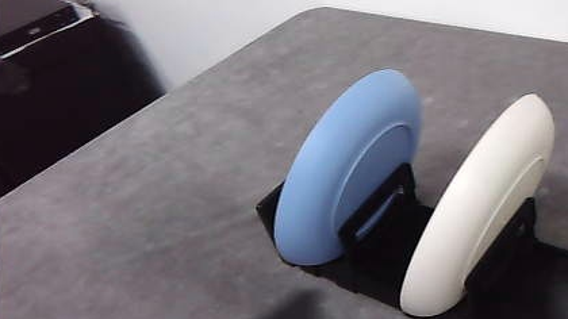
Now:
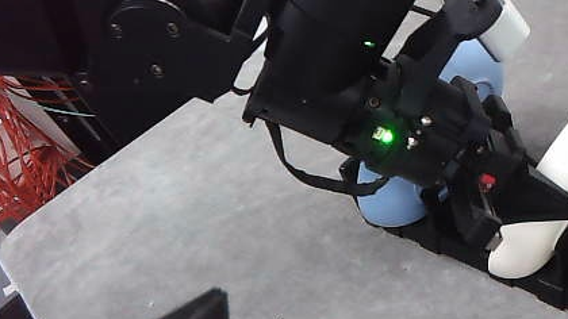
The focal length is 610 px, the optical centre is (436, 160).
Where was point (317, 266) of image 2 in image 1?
[229, 307]
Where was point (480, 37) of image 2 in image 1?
moved
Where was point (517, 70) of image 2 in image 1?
[434, 116]
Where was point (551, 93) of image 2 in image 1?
[467, 139]
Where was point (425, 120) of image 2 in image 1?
moved
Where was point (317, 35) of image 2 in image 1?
moved
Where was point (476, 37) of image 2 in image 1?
moved
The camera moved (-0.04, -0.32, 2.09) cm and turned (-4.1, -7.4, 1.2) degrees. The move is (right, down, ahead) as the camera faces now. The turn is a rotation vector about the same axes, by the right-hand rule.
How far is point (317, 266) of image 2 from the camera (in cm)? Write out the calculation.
Match in image 1: (229, 307)
Lens distortion: small
With the camera's turn undone = (229, 307) rotated by (4.1, 7.4, -1.2) degrees = (318, 261)
Disparity in y = 261 - 266 = -5 px, too small to triangulate
Depth: about 60.3 cm
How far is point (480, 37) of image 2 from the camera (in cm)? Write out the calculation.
Match in image 1: it moved, so can't triangulate
Depth: about 32.9 cm
